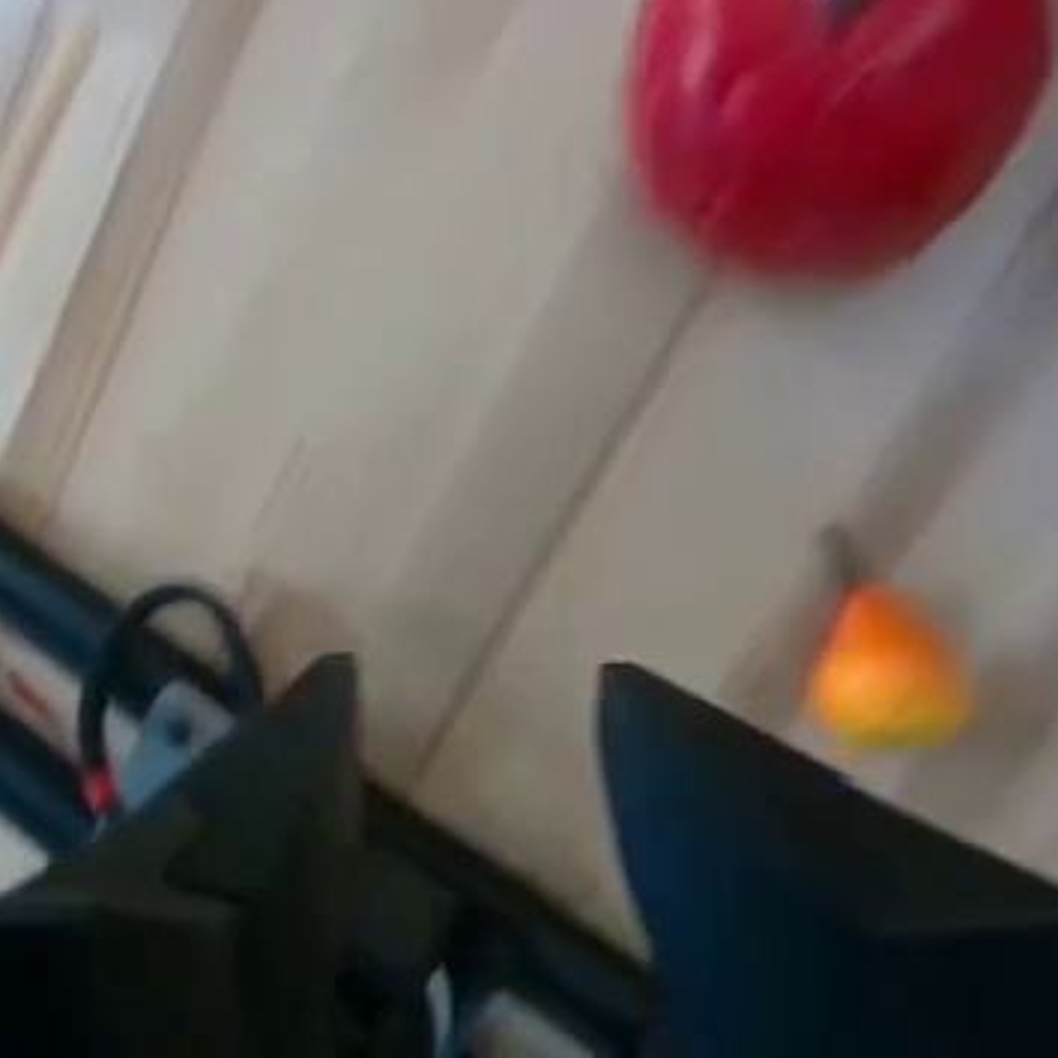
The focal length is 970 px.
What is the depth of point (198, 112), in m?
0.278
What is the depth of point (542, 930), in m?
0.250
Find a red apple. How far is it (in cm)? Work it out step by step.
Location: (829, 100)
Endpoints: (629, 131), (1020, 131)
Apparent size = 1020 - 629 = 391 px
True size: about 7.0 cm
Distance = focal length * true size / apparent size = 970 * 7.0 / 391 = 17.4 cm
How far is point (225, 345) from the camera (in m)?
0.283
